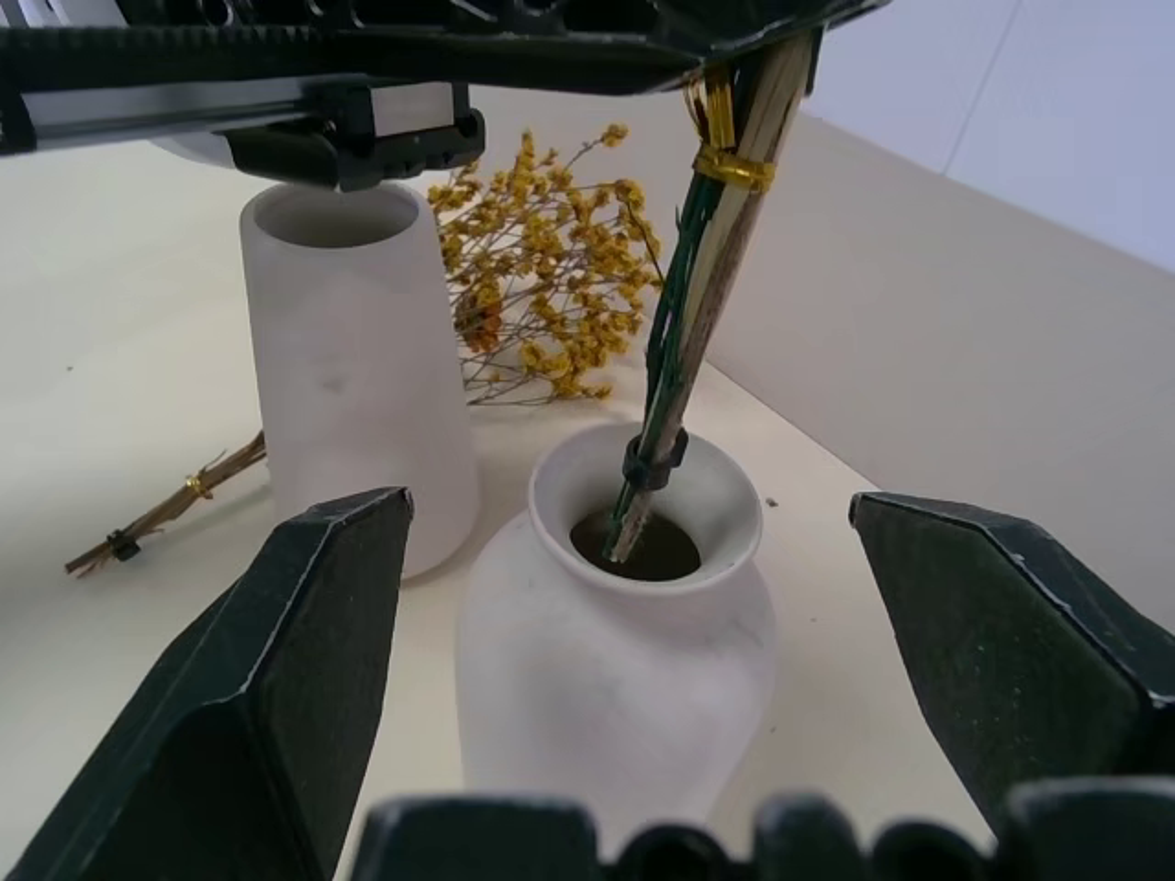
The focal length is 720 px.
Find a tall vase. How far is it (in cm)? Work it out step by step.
Location: (360, 393)
Endpoints: (260, 392), (458, 364)
Size in pixels = √((458 - 260)² + (392 - 364)²) = 200 px
Real size ≈ 6.7 cm
Depth = focal length × real size / size in pixels = 720 × 6.7 / 200 = 24.1 cm
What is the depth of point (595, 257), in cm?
34.8
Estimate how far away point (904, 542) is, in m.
0.091
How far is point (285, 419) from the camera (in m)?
0.239
